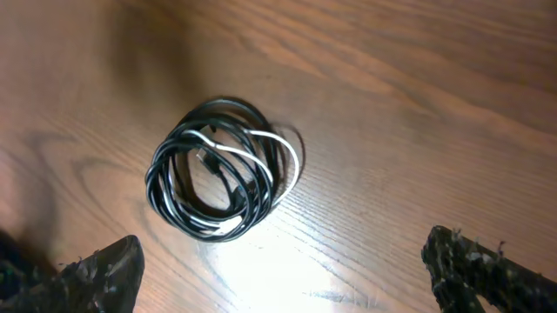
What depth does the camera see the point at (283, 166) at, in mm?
288
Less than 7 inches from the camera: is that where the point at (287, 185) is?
nope
